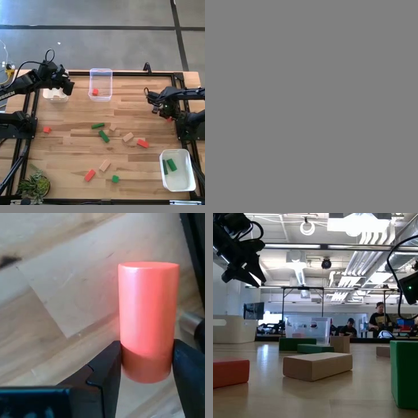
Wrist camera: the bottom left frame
In the wrist view, the vertical jog that puts the tool tip in line with the red-orange block located at column 148, row 321 is 2.3cm up.
